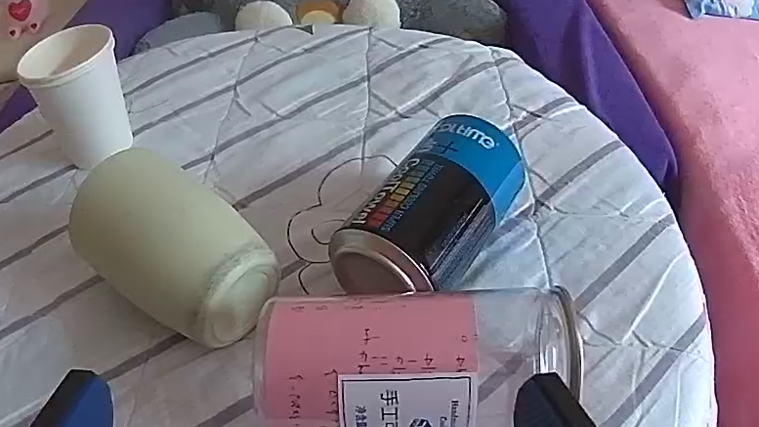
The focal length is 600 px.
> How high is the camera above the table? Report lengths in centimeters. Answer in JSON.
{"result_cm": 26.6}
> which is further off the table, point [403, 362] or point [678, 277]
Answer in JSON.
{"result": "point [403, 362]"}
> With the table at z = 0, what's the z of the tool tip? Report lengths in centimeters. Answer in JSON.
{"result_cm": 14.8}
